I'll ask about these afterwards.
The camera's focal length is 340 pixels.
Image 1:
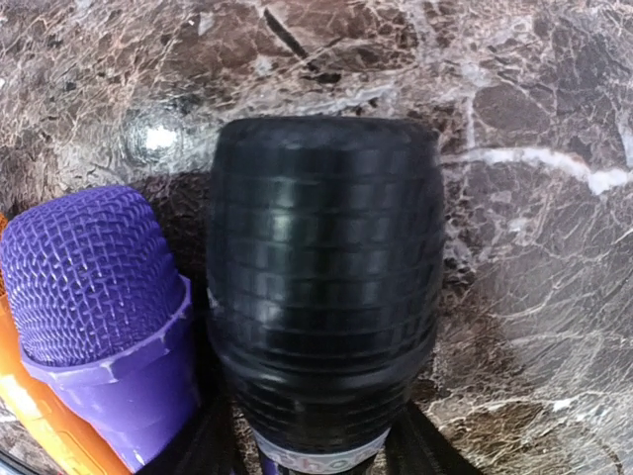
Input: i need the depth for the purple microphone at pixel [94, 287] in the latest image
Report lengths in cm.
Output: 5.5 cm
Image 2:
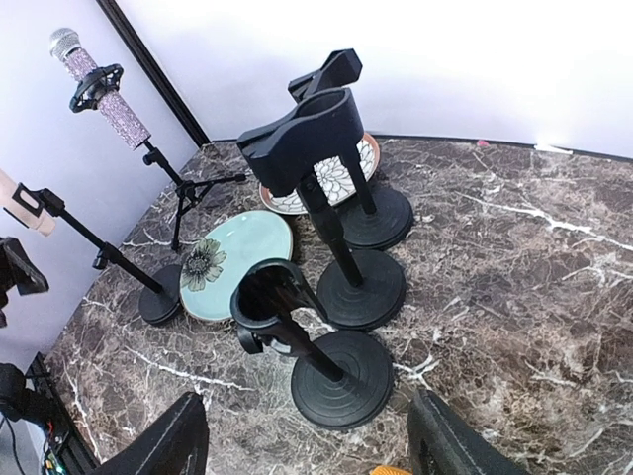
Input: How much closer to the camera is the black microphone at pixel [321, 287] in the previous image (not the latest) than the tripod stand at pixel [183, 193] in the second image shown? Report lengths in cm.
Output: 58.2 cm
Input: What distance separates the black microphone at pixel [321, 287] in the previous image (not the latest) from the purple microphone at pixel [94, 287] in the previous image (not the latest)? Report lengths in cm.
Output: 4.3 cm
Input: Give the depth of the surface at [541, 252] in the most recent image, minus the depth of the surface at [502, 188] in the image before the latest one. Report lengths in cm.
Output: 25.7 cm
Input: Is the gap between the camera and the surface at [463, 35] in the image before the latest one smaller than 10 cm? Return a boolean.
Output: True
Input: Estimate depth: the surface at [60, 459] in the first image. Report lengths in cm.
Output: 9.5 cm
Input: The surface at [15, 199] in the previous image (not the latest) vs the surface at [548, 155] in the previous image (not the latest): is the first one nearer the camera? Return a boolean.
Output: False
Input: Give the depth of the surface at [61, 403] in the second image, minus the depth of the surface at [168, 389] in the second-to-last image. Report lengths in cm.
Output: 40.8 cm
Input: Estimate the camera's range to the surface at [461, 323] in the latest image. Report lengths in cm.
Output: 32.8 cm
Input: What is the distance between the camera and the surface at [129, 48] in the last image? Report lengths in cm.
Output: 68.5 cm
